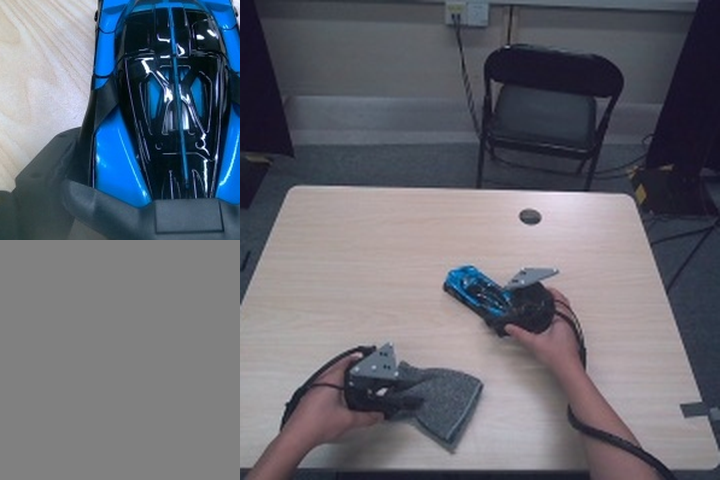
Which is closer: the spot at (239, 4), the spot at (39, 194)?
The spot at (39, 194)
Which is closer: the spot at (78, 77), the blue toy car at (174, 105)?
The blue toy car at (174, 105)
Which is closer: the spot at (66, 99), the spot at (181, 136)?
The spot at (181, 136)
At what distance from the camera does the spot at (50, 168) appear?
About 70 mm
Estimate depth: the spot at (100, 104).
About 79 mm
